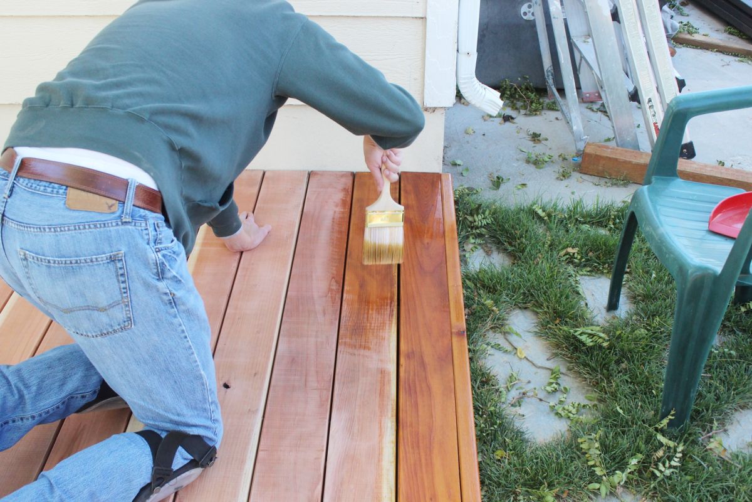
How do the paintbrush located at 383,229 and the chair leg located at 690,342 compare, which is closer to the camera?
The chair leg.
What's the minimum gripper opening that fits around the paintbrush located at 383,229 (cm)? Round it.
10 cm.
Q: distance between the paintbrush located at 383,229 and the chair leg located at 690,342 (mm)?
759 mm.
